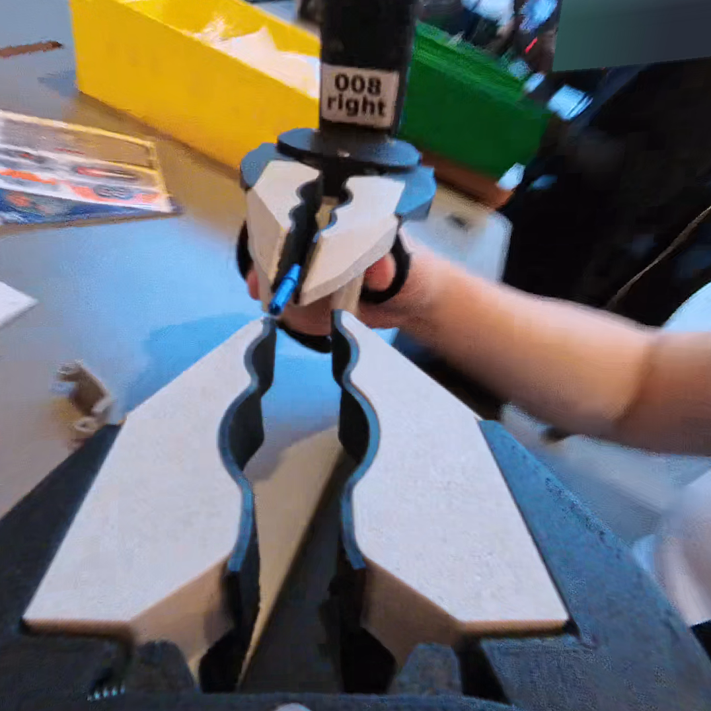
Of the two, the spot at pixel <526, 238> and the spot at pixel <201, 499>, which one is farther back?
The spot at pixel <526, 238>.
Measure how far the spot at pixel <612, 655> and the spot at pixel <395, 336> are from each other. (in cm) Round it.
38 cm.
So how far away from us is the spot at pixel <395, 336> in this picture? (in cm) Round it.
44 cm.
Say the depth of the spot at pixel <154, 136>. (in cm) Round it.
54 cm.
